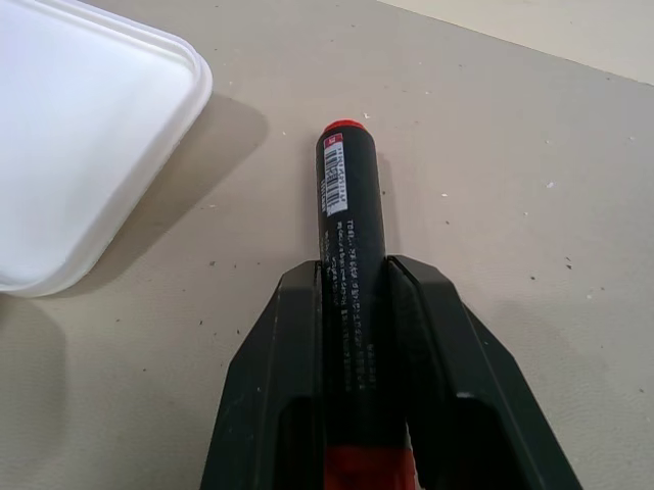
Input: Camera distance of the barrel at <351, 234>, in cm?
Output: Close to 9.6cm.
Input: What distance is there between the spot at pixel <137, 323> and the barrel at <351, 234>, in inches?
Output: Somewhere around 2.3in.
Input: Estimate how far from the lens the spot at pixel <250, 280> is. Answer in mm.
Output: The camera is 107mm from the spot at pixel <250, 280>.
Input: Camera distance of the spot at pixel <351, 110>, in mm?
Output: Maybe 143mm.
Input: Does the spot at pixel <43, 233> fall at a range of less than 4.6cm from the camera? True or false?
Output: False
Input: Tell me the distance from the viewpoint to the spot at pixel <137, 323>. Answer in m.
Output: It's 0.101m away.
